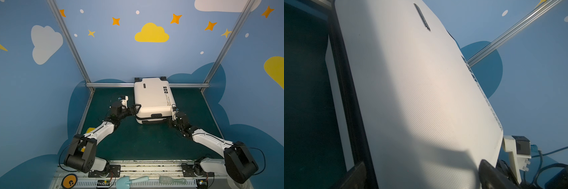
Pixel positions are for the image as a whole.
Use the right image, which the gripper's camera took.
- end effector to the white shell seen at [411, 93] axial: 24 mm
